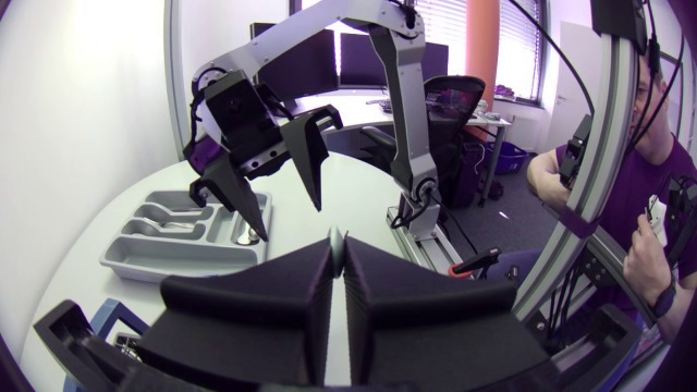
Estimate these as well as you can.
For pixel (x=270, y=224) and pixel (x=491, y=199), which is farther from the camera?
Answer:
Pixel (x=491, y=199).
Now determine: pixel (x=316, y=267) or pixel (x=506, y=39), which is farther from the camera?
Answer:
Pixel (x=506, y=39).
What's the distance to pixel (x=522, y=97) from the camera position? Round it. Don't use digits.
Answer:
Two hundred sixty-seven centimetres.
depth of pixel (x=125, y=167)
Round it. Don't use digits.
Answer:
Seventy centimetres.
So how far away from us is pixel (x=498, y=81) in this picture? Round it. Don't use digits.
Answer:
Two hundred fifty-three centimetres.
